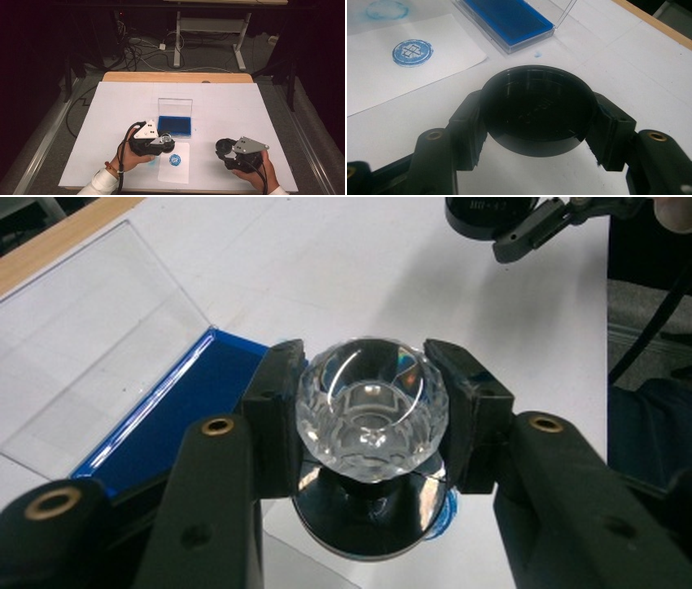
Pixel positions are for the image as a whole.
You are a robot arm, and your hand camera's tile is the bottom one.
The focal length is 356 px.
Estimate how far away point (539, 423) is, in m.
0.076
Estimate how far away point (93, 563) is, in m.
0.055
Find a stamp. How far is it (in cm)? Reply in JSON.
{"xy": [371, 410], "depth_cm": 8.8}
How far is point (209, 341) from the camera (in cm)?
25.5
